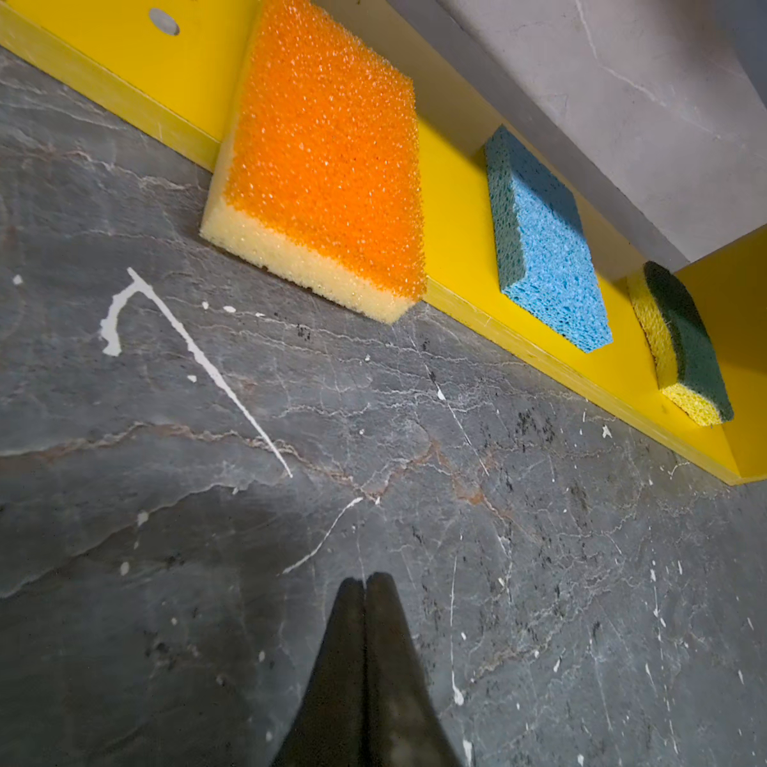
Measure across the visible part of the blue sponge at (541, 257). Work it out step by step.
True size ≈ 12.7 cm
Edges: (507, 130), (564, 337)
Size in the image = √((564 − 507)² + (337 − 130)²) = 215 px
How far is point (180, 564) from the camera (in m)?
0.099
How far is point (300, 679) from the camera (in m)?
0.105
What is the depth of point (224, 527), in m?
0.108
